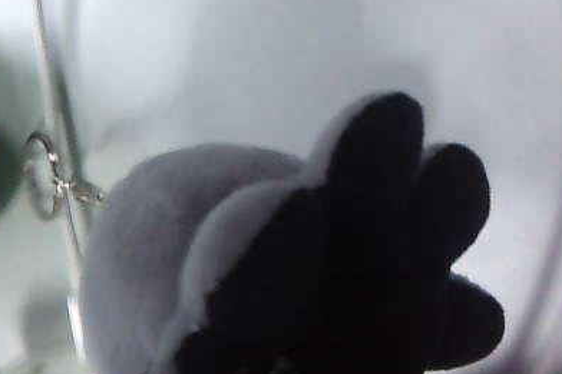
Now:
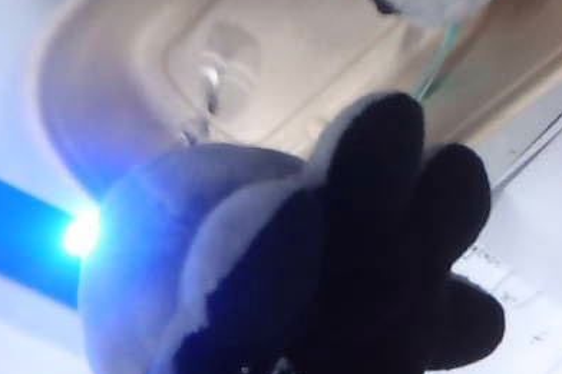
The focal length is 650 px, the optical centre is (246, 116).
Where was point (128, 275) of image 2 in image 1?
moved
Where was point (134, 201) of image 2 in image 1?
moved
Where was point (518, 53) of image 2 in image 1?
out of view
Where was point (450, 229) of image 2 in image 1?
on the gripper
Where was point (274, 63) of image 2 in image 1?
out of view
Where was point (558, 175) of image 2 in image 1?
out of view
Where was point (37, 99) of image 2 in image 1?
out of view
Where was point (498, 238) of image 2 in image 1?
out of view
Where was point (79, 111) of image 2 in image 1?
out of view
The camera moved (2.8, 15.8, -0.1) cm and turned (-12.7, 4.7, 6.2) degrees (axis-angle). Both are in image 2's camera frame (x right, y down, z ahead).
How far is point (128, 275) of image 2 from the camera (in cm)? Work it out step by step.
Match in image 1: it moved, so can't triangulate
Depth by eye ≈ 10.4 cm
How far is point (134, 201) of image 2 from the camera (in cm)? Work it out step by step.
Match in image 1: it moved, so can't triangulate
Depth by eye ≈ 10.9 cm
